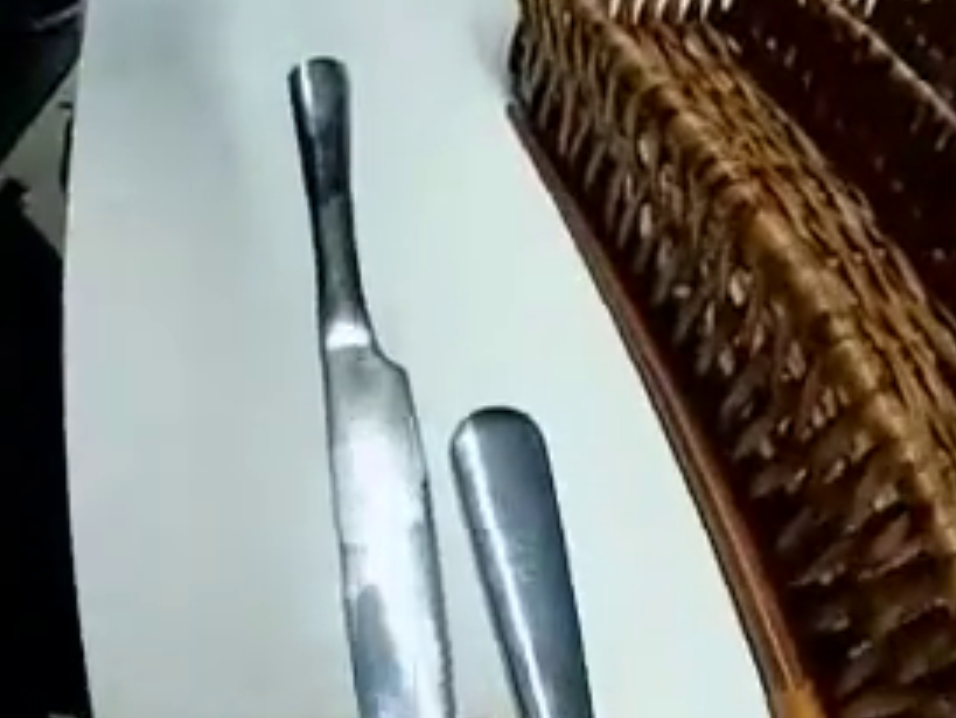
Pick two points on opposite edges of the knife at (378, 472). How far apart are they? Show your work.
Actual size: about 1.8 cm
Endpoints: (334, 478), (424, 466)
Apparent size = sqrt((424 - 334)^2 + (478 - 466)^2) = 91 px
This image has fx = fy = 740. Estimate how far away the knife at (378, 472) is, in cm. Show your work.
Distance = focal length * actual size / apparent size = 740 * 1.8 / 91 = 14.6 cm
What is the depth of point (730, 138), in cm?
18.9
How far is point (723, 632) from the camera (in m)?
0.13
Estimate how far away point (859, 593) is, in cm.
10.4
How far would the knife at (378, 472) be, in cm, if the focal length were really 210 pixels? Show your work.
Distance = focal length * actual size / apparent size = 210 * 1.8 / 91 = 4.2 cm
